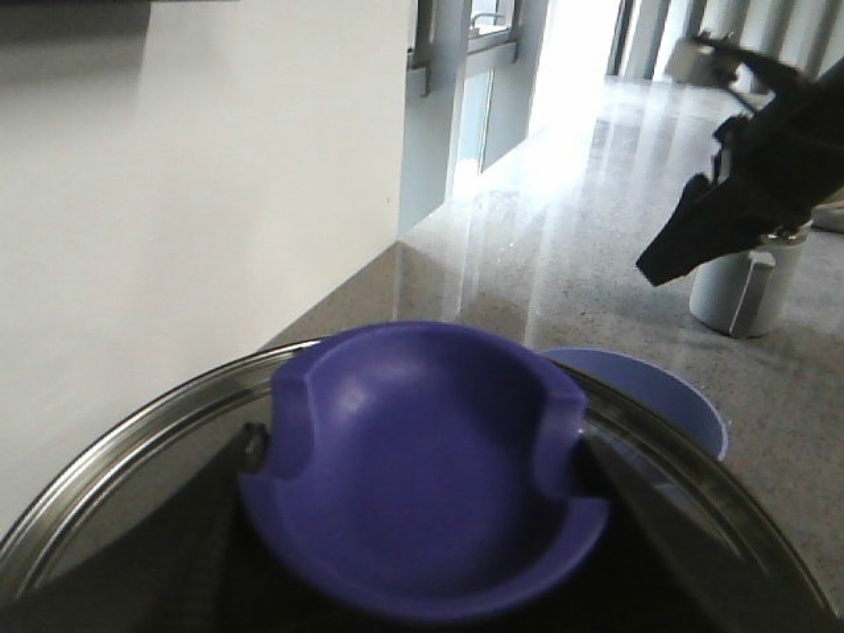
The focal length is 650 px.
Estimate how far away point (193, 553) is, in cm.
9.2
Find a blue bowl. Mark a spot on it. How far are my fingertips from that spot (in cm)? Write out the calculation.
Where the fingertips would meet: at (420, 475), depth ≈ 11.6 cm
Blue bowl: at (414, 488), depth ≈ 10.9 cm
Forward = object depth - fingertip depth = 10.9 - 11.6 = -0.7 cm
Right of the fingertips ≈ -0.1 cm
Down from the fingertips ≈ 0.0 cm
Distance = sqrt(forward^2 + right^2 + down^2) = sqrt((-0.7)^2 + (-0.1)^2 + 0.0^2) = 0.7 cm
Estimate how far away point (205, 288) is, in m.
0.504
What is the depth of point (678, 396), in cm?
48.9
